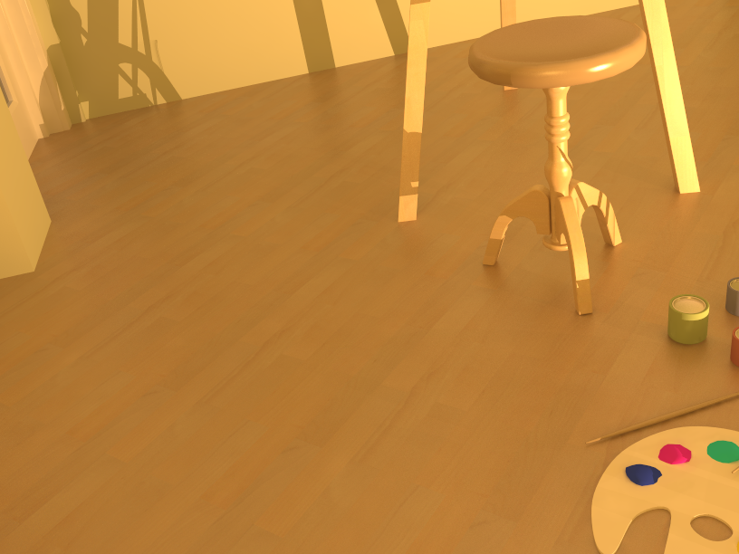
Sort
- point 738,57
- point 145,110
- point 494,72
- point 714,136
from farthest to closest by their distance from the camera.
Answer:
1. point 145,110
2. point 738,57
3. point 714,136
4. point 494,72

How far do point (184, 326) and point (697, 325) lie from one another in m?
1.13

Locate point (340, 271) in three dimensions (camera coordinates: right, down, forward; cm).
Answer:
(-8, -2, 204)

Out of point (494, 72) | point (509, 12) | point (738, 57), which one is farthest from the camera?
point (738, 57)

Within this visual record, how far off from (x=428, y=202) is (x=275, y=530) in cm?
120

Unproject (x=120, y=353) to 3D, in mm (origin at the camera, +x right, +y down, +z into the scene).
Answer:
(-580, 178, 1861)

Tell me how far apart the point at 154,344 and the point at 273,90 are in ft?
6.05

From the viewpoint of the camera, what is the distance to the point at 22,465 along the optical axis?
157 centimetres

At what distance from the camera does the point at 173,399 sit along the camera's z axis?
168 centimetres

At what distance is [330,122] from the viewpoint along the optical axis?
2988 millimetres

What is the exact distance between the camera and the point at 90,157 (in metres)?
3.04

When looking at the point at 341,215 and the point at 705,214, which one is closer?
the point at 705,214

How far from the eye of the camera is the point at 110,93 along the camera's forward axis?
11.3 ft

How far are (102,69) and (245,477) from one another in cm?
248

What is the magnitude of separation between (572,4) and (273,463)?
2930 mm

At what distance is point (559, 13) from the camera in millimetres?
3683

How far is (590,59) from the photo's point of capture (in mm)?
1476

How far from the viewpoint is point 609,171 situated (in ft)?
7.56

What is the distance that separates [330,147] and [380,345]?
1.20 meters

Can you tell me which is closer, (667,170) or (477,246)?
(477,246)

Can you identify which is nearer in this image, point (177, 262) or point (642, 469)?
point (642, 469)

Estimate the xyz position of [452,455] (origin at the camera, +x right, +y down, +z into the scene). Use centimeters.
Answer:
(15, 32, 144)

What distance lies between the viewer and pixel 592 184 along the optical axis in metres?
2.25
